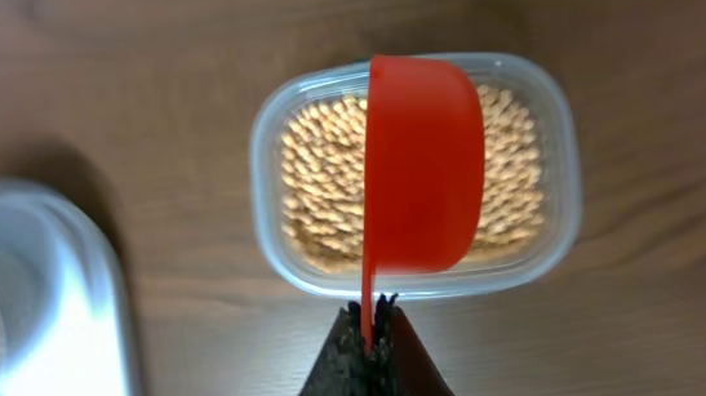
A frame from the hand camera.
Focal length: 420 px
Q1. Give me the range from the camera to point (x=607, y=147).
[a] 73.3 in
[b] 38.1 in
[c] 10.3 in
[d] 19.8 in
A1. [c] 10.3 in

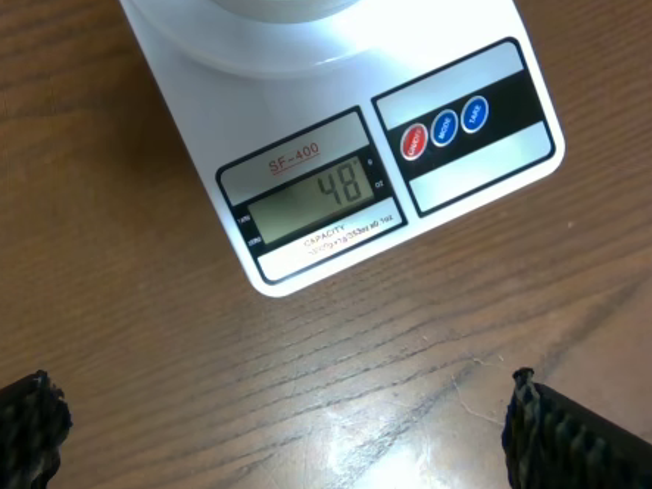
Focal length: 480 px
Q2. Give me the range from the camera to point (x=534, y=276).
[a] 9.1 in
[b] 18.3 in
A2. [a] 9.1 in

